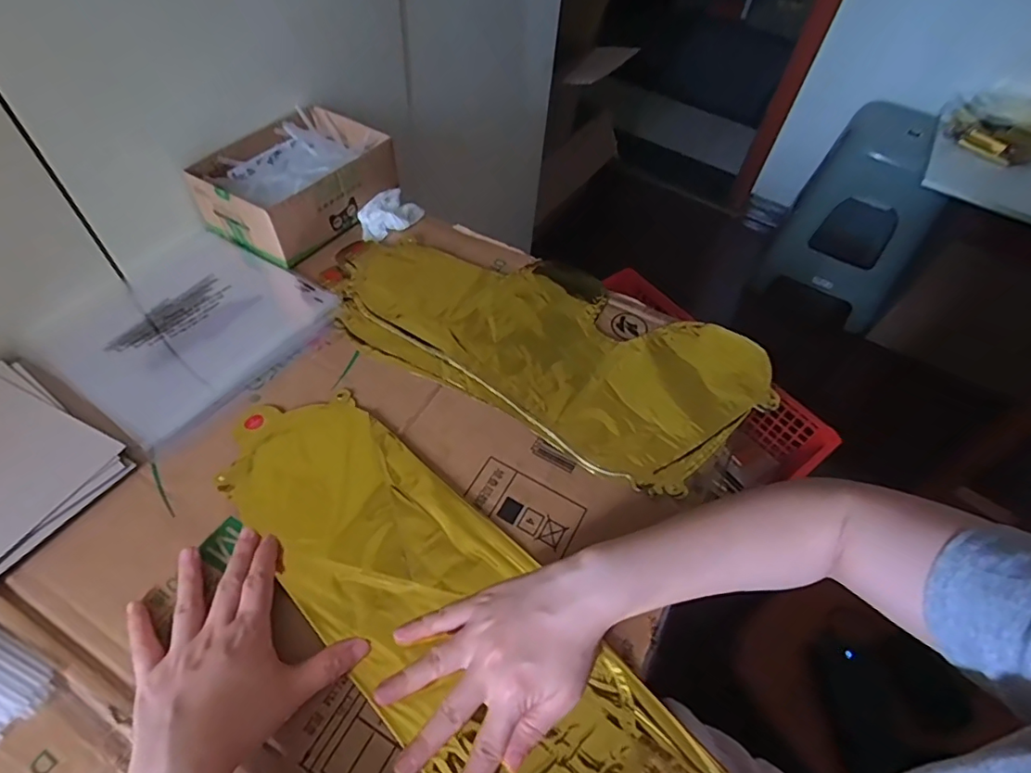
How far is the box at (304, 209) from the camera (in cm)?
60.4
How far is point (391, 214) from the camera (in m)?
0.602
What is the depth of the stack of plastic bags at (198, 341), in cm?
51.0
